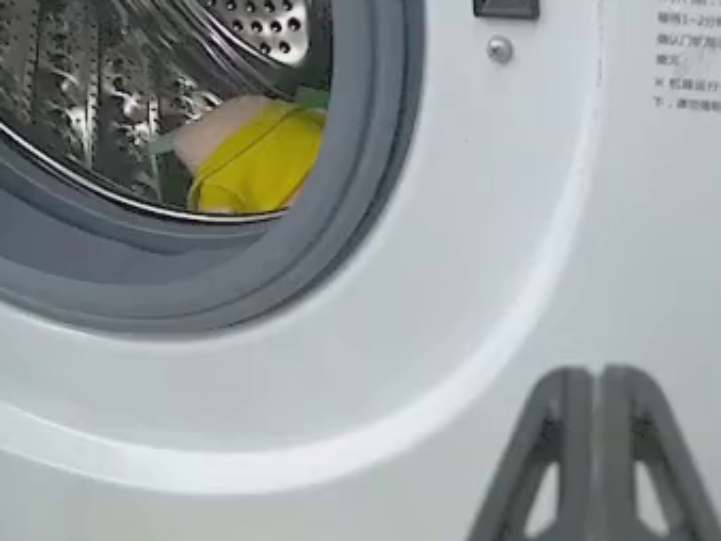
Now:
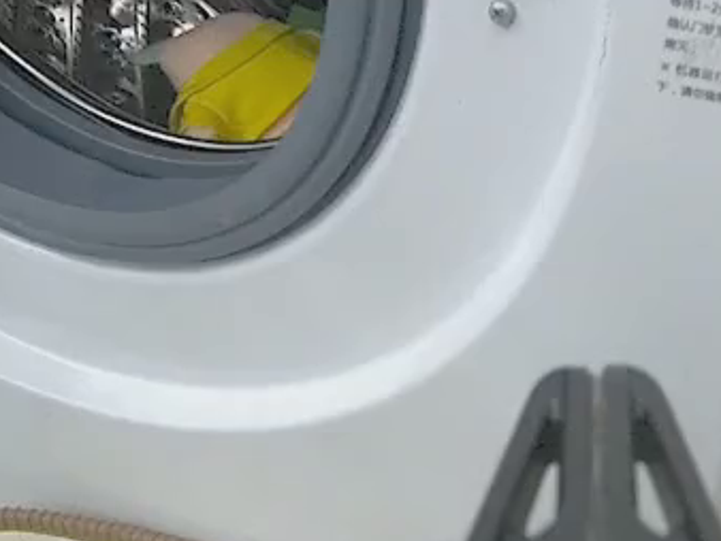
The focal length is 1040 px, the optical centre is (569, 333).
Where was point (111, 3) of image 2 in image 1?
[124, 101]
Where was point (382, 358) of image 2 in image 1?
[411, 404]
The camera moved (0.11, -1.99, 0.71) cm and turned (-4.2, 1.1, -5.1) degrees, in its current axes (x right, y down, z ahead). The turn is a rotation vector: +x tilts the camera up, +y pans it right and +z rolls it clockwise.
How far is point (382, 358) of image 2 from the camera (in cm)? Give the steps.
Same point in image 1: (411, 404)
Lens distortion: small
Without the rotation = (411, 404) rotated by (4.2, -1.1, 5.1) degrees = (389, 313)
Parallax in y = 313 - 358 = -45 px
Pixels from centre = 313 - 333 = -20 px
Depth = (focal length * move down - pixels from centre * move ahead) / parallax = (1040 * (-1.99) - (-20) * 0.71) / (-45) = (-2069.6 - (-14.2)) / (-45) = -2055.4 / (-45) = 45.7 cm
